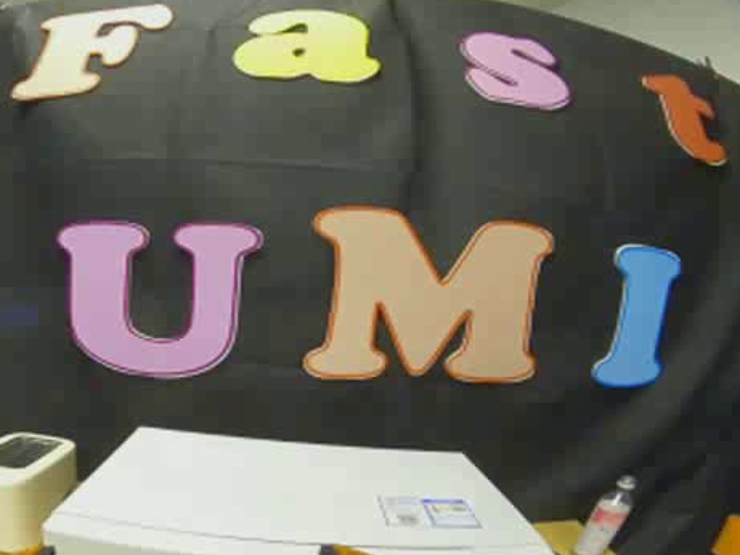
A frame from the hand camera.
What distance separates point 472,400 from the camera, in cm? About 74.1 cm.
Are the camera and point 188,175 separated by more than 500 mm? yep
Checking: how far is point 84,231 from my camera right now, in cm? It's about 66.8 cm away.
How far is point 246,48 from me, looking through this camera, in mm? Maybe 724 mm.
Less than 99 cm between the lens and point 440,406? yep
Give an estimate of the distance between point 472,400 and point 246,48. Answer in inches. They're about 27.2 in apart.
